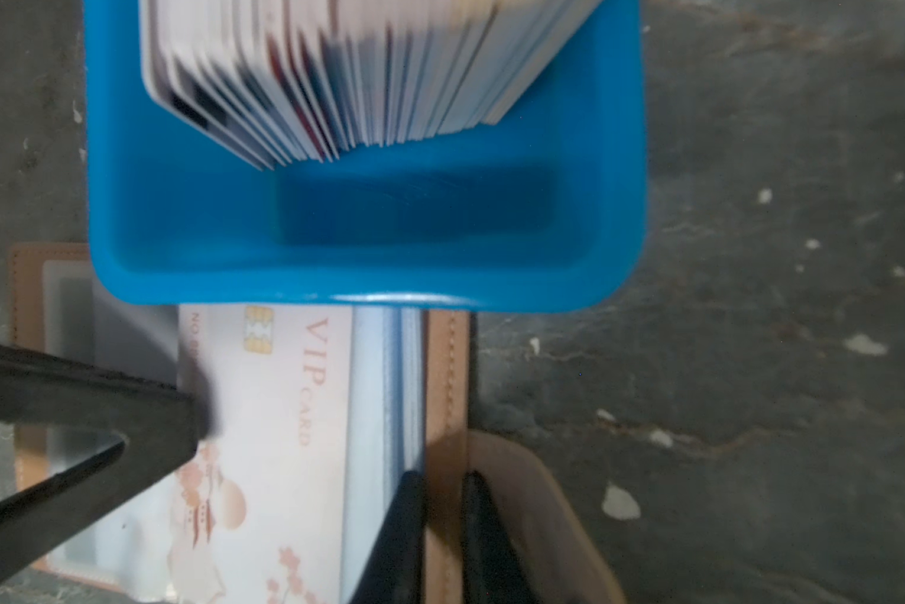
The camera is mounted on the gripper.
In the plane normal to the approach direction, the tool must move to align with the blue plastic tray located at (490, 219) by 1 cm right and 5 cm up.
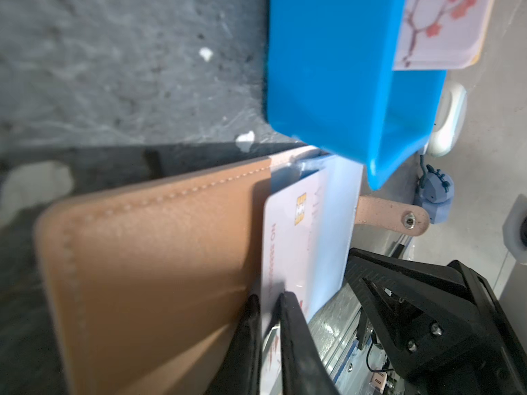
In the plane normal to the approach direction, the tool must move to align with the blue tray located at (360, 109) by 2 cm right and 8 cm up.
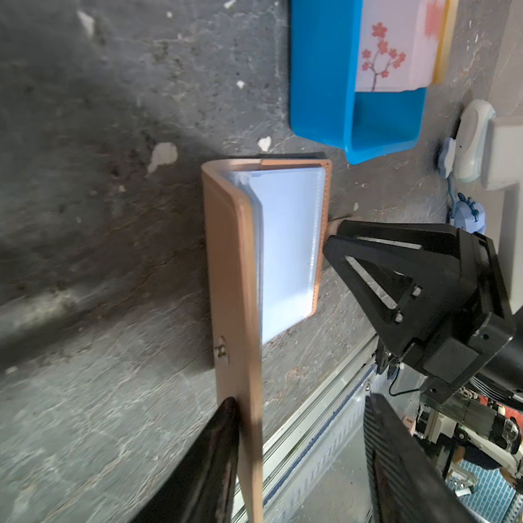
In the plane normal to the approach direction, the tool must move to align with the small blue plastic tray located at (327, 122) by 1 cm right and 8 cm up.
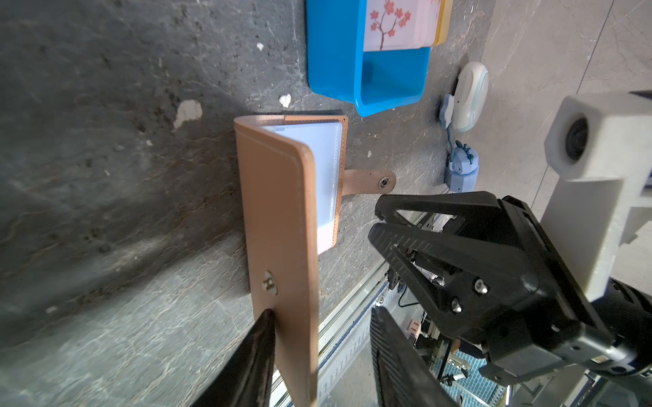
In the plane normal to the approach direction, the tool must move to align with the small blue plastic tray located at (349, 83) by 1 cm right and 8 cm up.
